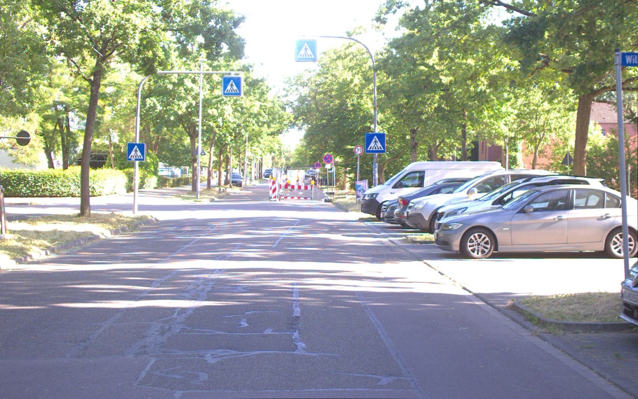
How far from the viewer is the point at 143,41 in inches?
1368

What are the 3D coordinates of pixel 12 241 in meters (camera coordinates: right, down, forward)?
(-6.10, 0.92, 22.85)

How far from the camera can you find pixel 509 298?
1495 cm

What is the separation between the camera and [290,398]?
799 centimetres

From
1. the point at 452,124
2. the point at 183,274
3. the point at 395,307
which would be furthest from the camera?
the point at 452,124

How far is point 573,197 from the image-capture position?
898 inches

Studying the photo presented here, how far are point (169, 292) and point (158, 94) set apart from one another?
210ft

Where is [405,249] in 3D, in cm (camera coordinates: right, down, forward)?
(189, 114, 2429)

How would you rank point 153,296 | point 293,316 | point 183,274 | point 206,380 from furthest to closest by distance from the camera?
point 183,274 > point 153,296 > point 293,316 > point 206,380

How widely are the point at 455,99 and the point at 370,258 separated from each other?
30.6m

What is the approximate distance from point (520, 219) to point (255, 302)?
365 inches

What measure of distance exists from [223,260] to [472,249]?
4774 millimetres

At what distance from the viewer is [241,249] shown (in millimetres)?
23594

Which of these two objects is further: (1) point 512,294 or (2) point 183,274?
(2) point 183,274

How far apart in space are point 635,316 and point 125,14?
24.4m

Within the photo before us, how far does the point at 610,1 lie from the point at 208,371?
63.7 feet

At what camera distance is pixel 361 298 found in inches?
569

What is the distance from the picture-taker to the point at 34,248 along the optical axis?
72.6ft

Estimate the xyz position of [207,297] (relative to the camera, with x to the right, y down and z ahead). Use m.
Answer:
(-1.40, 1.29, 14.56)

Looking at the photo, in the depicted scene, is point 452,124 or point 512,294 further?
point 452,124

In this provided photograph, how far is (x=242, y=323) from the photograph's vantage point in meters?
11.8

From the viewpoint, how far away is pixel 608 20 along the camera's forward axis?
87.2 feet
